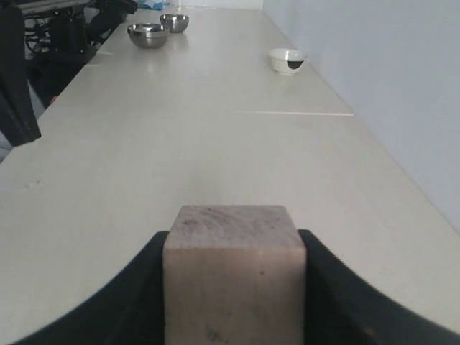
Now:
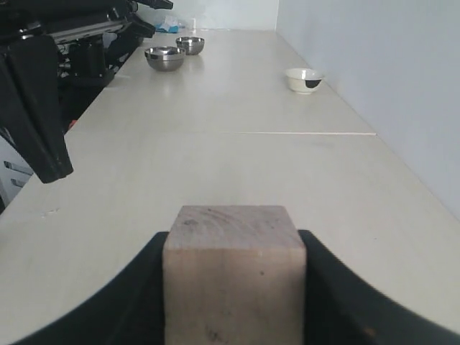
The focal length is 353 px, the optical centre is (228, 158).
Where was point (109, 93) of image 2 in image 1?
[91, 70]
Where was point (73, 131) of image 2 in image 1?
[53, 108]
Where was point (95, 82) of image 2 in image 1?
[76, 58]
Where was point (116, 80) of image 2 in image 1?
[98, 57]
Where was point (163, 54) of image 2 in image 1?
[146, 31]
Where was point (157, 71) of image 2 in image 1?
[140, 48]
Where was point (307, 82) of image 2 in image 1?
[289, 63]
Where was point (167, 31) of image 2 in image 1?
[151, 7]
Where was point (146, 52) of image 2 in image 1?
[128, 29]
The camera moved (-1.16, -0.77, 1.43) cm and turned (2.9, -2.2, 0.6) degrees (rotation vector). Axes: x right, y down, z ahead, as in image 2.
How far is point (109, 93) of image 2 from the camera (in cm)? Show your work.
Match in image 1: (91, 70)
Lens distortion: small
With the camera's turn undone = (91, 70) rotated by (-2.9, 2.2, -0.6) degrees = (107, 91)
Disparity in x = 107 - 109 = -2 px, too small to triangulate
Estimated depth ≈ 102.9 cm
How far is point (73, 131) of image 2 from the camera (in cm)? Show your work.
Match in image 1: (53, 108)
Lens distortion: small
With the camera's turn undone = (53, 108) rotated by (-2.9, 2.2, -0.6) degrees = (70, 129)
Disparity in x = 70 - 73 = -3 px, too small to triangulate
Estimated depth ≈ 80.3 cm
